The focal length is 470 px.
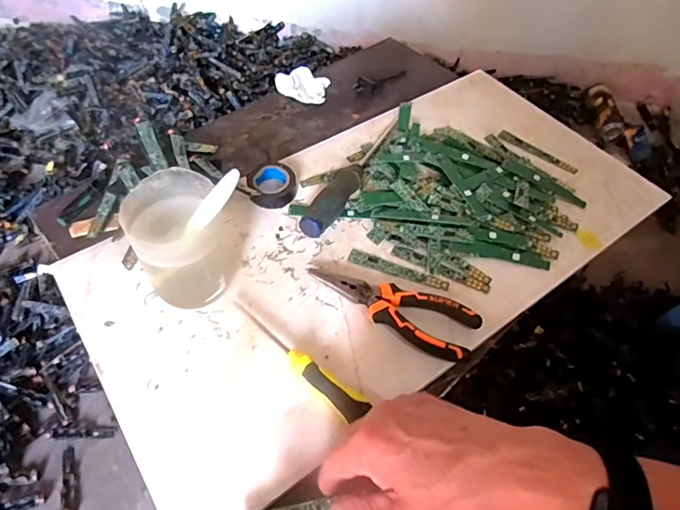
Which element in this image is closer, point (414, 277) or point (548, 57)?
point (414, 277)

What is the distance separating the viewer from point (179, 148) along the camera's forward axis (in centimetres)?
50.9

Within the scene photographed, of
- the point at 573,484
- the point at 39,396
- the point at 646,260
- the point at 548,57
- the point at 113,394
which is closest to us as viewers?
the point at 573,484

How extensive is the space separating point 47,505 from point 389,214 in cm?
67.0

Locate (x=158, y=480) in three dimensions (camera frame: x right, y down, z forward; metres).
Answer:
(-0.130, 0.162, 0.338)

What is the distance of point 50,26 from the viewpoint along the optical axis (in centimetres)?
134.4

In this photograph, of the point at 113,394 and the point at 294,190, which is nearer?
the point at 113,394

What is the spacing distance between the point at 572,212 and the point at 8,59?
4.627 feet

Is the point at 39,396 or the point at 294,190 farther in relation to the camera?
the point at 39,396

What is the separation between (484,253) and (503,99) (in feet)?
0.839

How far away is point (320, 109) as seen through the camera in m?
0.609

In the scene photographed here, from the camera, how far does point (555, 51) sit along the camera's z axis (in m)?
1.184

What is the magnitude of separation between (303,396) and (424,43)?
3.571 feet

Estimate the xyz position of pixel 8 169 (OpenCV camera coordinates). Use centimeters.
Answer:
(-75.5, -19.4, 105.4)

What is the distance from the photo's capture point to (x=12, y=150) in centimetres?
109.4

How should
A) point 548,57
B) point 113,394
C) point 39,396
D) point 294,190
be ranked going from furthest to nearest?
point 548,57
point 39,396
point 294,190
point 113,394

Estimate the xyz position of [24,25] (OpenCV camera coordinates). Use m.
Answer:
(-0.922, -0.671, 1.350)

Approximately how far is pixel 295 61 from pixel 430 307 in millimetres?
1029

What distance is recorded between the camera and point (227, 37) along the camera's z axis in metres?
1.272

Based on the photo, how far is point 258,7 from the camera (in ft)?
4.107

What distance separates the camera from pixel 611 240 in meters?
0.490

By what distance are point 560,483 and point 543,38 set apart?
1.195 meters

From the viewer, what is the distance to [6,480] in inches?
27.75
